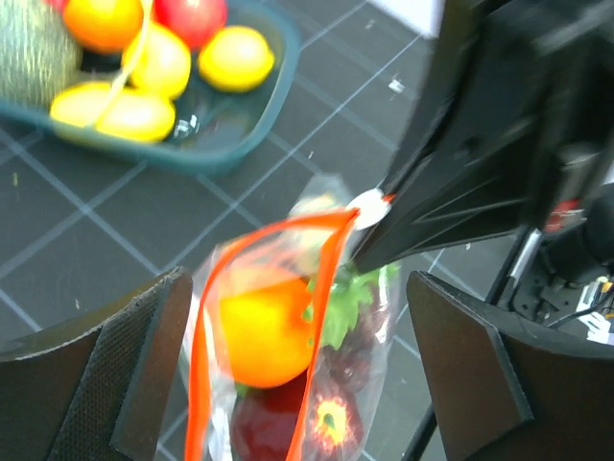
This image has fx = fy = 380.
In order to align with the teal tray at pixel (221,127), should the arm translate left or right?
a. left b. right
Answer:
a. left
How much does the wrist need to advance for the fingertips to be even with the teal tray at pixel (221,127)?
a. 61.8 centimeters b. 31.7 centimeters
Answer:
b. 31.7 centimeters
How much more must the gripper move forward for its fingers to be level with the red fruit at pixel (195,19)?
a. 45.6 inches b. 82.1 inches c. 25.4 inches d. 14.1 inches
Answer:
d. 14.1 inches
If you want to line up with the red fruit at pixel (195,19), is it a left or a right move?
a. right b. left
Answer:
b. left
